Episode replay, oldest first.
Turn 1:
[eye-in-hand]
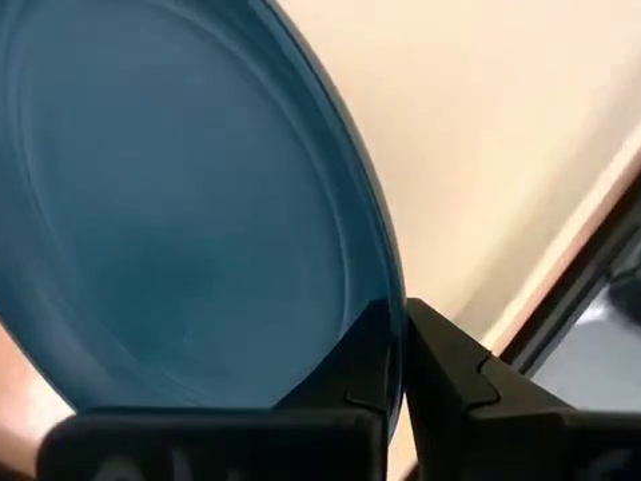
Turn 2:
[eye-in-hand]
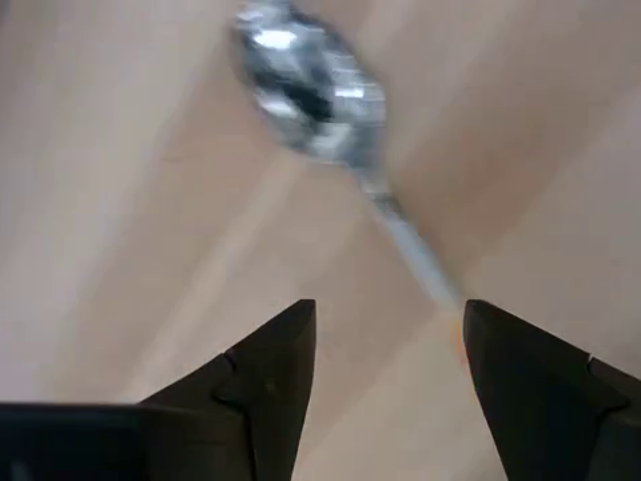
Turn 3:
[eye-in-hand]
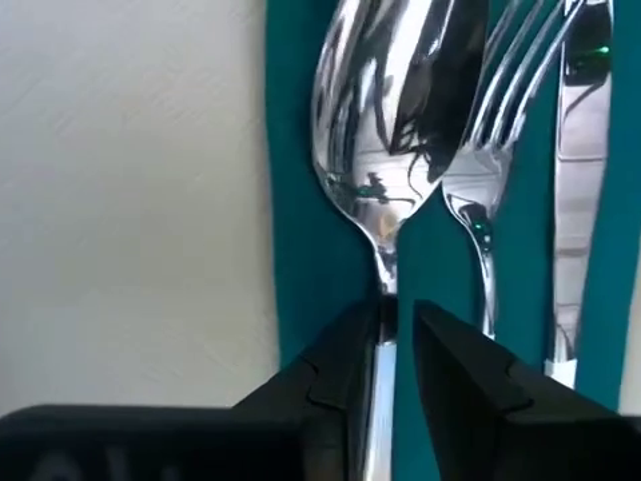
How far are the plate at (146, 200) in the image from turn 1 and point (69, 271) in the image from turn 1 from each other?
approx. 5.4 centimeters

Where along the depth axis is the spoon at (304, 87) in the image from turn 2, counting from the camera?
approx. 16.9 centimeters

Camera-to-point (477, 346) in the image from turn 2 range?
approx. 9.0 centimeters

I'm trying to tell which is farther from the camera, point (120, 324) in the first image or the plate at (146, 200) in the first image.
point (120, 324) in the first image

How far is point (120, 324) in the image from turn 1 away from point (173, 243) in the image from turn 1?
approx. 4.7 centimeters

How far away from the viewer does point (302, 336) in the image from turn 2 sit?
approx. 8.8 centimeters

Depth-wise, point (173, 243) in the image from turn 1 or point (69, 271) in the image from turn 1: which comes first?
point (173, 243) in the image from turn 1

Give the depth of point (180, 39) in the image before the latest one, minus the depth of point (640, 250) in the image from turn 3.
3.4 centimeters

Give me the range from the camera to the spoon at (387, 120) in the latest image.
approx. 9.7 centimeters

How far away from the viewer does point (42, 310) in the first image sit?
approx. 17.2 centimeters

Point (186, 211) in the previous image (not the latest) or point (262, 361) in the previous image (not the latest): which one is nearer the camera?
point (262, 361) in the previous image (not the latest)

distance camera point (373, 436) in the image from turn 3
approx. 11.8 centimeters

